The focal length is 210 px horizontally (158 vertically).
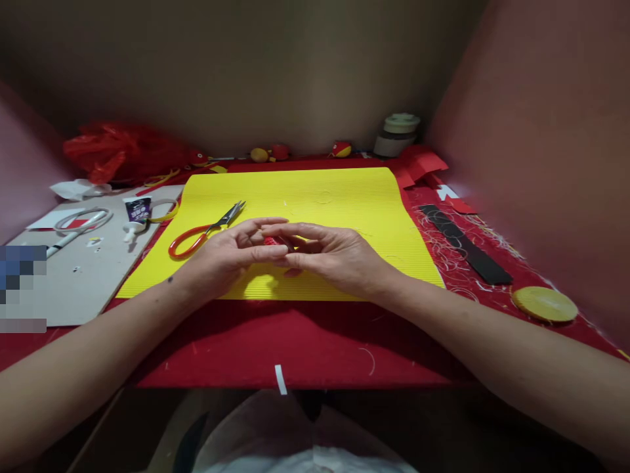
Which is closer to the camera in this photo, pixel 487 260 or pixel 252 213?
pixel 487 260

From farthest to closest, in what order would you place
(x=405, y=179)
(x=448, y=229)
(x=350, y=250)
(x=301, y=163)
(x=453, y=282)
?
(x=301, y=163), (x=405, y=179), (x=448, y=229), (x=453, y=282), (x=350, y=250)

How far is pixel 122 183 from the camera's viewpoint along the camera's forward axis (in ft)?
1.48

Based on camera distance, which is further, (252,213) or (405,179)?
(405,179)

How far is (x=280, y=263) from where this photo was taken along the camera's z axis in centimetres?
19.8

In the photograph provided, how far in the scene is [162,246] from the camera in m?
0.29

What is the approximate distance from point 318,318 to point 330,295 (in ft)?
0.12

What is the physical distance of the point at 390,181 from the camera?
38.0 centimetres

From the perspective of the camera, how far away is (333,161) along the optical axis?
0.50 meters

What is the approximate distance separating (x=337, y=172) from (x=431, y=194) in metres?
0.17

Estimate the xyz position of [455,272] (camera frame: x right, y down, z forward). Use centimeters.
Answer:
(16.7, 5.8, 27.0)

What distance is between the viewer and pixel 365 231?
12.44 inches

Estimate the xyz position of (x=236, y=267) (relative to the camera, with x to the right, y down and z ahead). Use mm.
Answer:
(-69, 36, 177)

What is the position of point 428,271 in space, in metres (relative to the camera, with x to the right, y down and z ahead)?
(0.136, 0.056, 0.268)

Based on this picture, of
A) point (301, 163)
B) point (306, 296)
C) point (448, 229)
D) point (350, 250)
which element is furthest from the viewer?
point (301, 163)

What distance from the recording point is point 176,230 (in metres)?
0.32

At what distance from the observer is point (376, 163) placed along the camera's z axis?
0.48 m

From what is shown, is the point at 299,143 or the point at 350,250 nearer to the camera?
the point at 350,250

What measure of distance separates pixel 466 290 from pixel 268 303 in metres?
0.22

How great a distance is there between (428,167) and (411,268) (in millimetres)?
257

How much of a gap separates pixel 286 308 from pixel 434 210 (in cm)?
30.1

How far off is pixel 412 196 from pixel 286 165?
291mm

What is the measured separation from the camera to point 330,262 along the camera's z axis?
17.7cm
